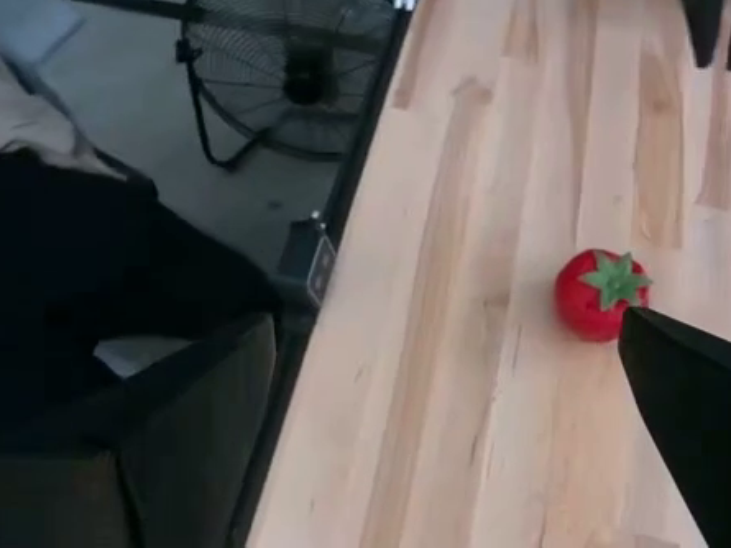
1. How far away does the red toy tomato near <600, 283> sit from the point where this was shot? Round it.
Around 0.36 m
2. how much left or right till im lined up with the red toy tomato near <600, 283>
Round it.
0.12 m to the right
